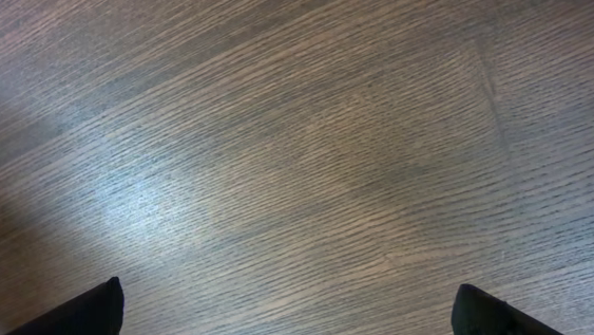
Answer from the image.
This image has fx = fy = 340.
Q: Pixel (x=298, y=5) further away than pixel (x=30, y=166)? Return a boolean.
A: False
Q: what depth is pixel (x=308, y=193) at
A: 18.9 centimeters.
Q: Find the real distance, not the image one, between pixel (x=312, y=63) and pixel (x=308, y=193).
A: 6.9 centimeters.
